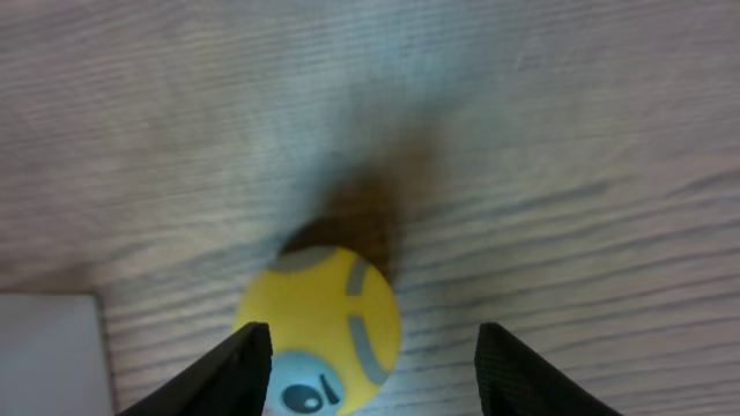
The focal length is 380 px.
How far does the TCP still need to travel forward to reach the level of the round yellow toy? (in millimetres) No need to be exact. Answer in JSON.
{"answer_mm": 24}

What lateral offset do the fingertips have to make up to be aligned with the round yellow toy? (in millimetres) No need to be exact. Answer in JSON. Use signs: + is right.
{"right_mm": -14}

